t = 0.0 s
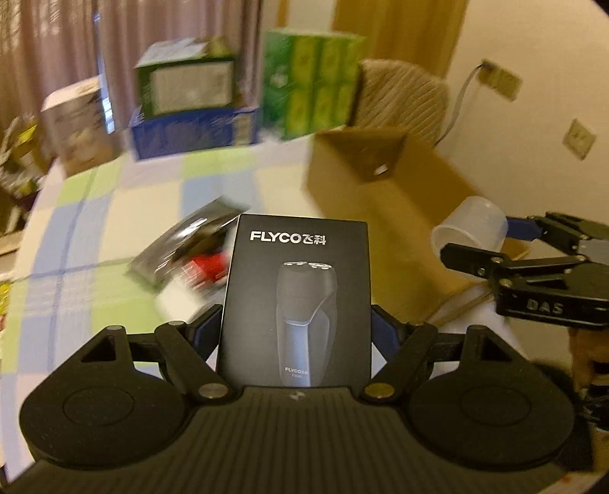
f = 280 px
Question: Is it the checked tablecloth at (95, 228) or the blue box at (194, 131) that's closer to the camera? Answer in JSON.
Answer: {"estimate": "checked tablecloth"}

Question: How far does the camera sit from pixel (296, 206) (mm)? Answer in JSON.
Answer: {"estimate_mm": 511}

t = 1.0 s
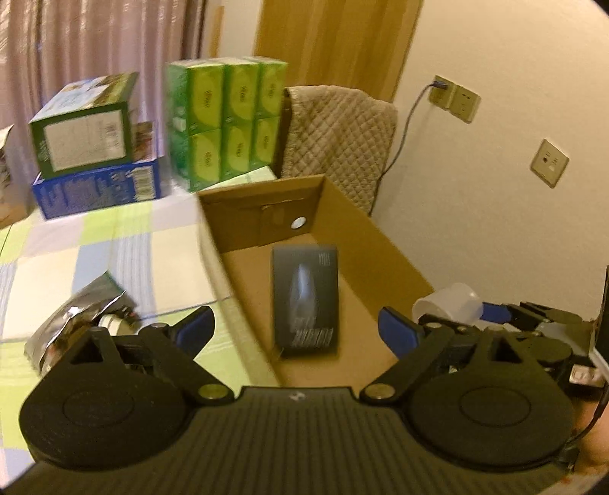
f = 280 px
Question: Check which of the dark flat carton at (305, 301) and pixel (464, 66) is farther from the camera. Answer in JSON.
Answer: {"estimate": "pixel (464, 66)"}

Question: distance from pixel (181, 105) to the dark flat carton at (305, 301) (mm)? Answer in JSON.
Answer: {"estimate_mm": 403}

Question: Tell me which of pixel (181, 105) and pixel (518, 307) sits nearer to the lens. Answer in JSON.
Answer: {"estimate": "pixel (518, 307)"}

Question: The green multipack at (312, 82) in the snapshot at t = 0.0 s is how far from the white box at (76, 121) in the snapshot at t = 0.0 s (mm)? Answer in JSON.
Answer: {"estimate_mm": 530}

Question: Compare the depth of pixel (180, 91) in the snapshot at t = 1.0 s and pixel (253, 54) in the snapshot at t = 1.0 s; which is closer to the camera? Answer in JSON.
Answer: {"estimate": "pixel (180, 91) in the snapshot at t = 1.0 s"}

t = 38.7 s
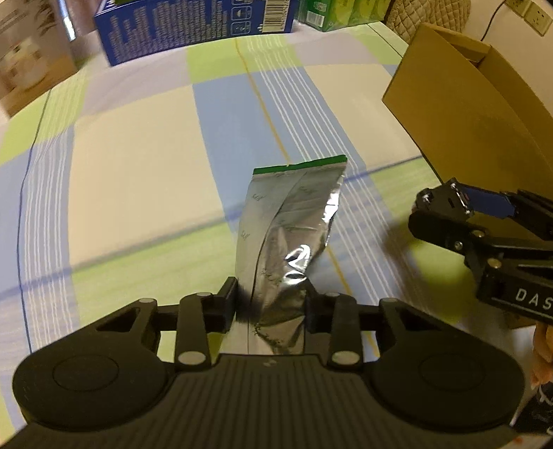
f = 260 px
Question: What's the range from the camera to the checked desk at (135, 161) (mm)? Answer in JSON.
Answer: {"estimate_mm": 217}

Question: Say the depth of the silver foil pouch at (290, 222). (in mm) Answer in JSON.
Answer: {"estimate_mm": 141}

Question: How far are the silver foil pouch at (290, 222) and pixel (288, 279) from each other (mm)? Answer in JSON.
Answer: {"estimate_mm": 31}

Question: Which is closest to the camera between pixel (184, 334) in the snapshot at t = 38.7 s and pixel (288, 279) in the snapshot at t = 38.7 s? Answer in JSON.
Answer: {"estimate": "pixel (184, 334) in the snapshot at t = 38.7 s"}

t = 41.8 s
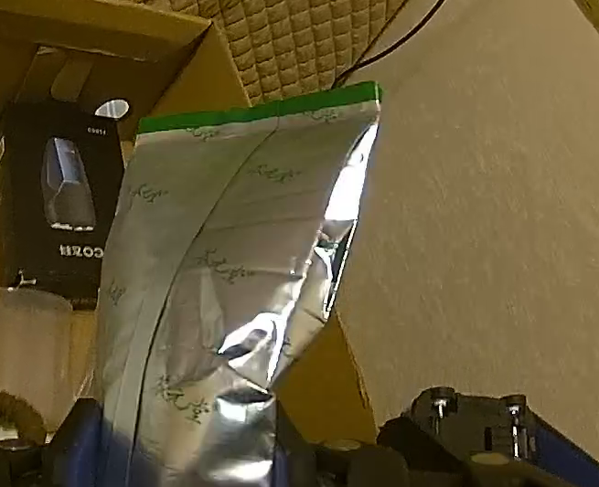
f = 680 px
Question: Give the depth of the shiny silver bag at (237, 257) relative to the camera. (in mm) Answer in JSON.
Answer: {"estimate_mm": 142}

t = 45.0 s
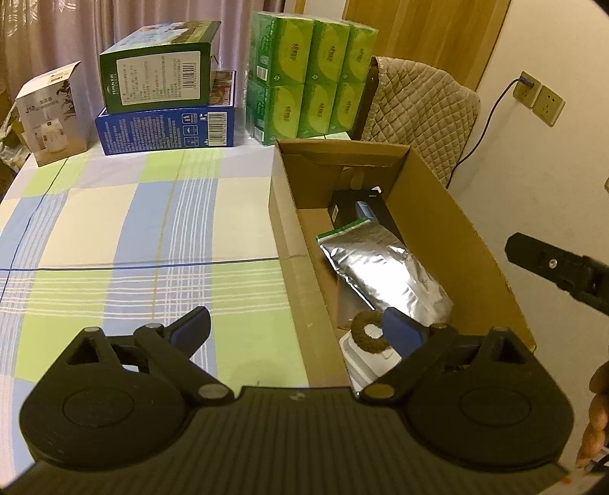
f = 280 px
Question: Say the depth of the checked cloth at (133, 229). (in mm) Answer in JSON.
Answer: {"estimate_mm": 382}

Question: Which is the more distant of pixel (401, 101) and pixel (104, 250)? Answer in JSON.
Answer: {"estimate": "pixel (401, 101)"}

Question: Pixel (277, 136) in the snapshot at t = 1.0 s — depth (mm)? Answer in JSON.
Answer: {"estimate_mm": 748}

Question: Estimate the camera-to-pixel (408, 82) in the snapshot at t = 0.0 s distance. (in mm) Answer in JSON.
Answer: {"estimate_mm": 773}

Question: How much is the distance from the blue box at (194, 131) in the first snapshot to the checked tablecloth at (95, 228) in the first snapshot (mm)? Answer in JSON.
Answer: {"estimate_mm": 285}

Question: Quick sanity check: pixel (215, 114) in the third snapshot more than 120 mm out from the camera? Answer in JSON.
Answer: {"estimate": true}

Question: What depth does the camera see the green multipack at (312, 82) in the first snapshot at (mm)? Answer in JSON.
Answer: {"estimate_mm": 582}

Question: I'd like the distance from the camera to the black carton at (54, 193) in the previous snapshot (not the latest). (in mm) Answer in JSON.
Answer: {"estimate_mm": 388}

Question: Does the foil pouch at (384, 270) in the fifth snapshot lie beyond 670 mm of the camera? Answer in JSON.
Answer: {"estimate": false}

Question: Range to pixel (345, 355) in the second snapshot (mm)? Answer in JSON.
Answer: {"estimate_mm": 374}

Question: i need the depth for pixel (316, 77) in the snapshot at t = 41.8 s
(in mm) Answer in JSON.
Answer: {"estimate_mm": 980}

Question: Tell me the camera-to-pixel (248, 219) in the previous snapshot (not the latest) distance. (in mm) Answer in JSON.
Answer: {"estimate_mm": 147}

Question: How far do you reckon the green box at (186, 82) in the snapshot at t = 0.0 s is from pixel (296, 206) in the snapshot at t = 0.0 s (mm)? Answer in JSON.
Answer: {"estimate_mm": 328}

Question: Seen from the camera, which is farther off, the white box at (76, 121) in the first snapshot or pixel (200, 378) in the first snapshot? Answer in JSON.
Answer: {"estimate": "white box at (76, 121) in the first snapshot"}

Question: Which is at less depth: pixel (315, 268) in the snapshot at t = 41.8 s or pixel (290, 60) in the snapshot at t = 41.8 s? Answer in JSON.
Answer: {"estimate": "pixel (315, 268) in the snapshot at t = 41.8 s"}

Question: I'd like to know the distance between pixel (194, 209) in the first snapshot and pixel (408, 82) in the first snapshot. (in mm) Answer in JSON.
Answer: {"estimate_mm": 775}

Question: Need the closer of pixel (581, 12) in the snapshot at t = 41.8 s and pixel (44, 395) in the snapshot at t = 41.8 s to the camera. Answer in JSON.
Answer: {"estimate": "pixel (44, 395) in the snapshot at t = 41.8 s"}

